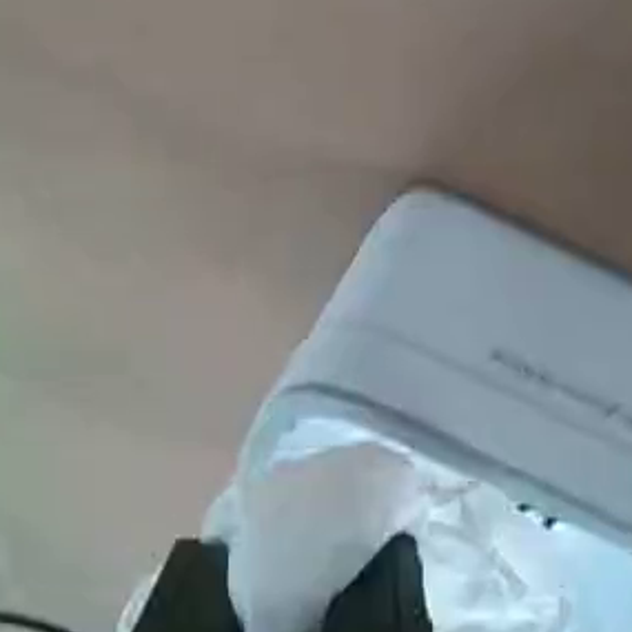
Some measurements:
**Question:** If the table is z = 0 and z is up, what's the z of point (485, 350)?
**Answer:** 77 millimeters.

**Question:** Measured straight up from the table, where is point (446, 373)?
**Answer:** 94 millimeters.

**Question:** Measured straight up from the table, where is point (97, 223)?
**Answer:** 0 millimeters.

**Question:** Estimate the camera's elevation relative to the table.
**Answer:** 265 millimeters.

